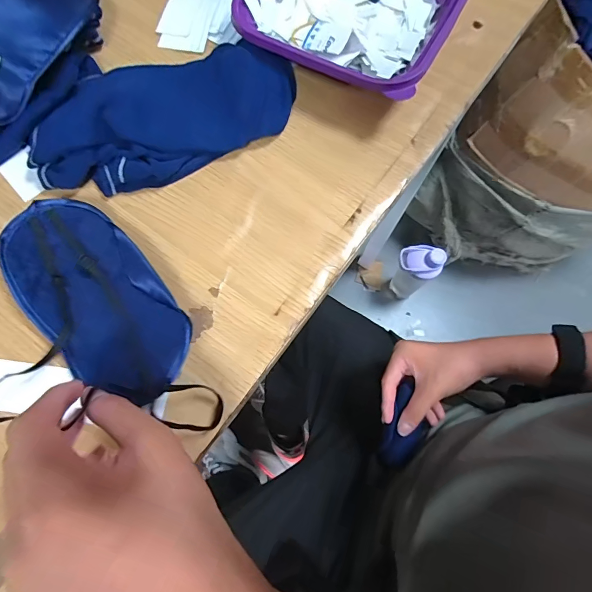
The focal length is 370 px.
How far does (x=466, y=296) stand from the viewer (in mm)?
1092

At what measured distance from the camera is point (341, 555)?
354mm

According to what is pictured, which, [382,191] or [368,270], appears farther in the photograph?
[368,270]

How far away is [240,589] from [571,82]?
33.50 inches

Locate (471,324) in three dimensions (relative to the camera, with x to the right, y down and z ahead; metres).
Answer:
(0.522, 0.083, 1.088)

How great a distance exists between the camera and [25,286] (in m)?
0.27

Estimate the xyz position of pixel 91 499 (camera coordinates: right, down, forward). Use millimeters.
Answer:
(-85, 85, 152)

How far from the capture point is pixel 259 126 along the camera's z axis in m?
0.32

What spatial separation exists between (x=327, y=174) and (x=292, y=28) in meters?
0.14

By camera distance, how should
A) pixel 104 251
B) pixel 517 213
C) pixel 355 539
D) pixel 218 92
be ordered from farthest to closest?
pixel 517 213 > pixel 355 539 > pixel 218 92 > pixel 104 251

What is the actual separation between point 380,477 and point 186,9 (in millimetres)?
537

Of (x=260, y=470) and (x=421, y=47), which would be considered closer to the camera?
(x=421, y=47)

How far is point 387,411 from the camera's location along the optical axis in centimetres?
42.3

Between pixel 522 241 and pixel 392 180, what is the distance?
31.86 inches

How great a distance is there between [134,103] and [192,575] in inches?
12.76

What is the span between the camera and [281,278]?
0.29m

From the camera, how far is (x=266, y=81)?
12.62 inches

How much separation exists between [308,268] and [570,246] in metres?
0.93

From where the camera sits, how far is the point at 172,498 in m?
0.17

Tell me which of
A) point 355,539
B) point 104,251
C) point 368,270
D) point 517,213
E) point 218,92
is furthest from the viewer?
point 368,270

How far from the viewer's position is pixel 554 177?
2.523 feet

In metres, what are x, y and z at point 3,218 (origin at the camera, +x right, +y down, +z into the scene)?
(-0.244, -0.064, 0.305)

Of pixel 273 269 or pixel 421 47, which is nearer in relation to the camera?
pixel 273 269
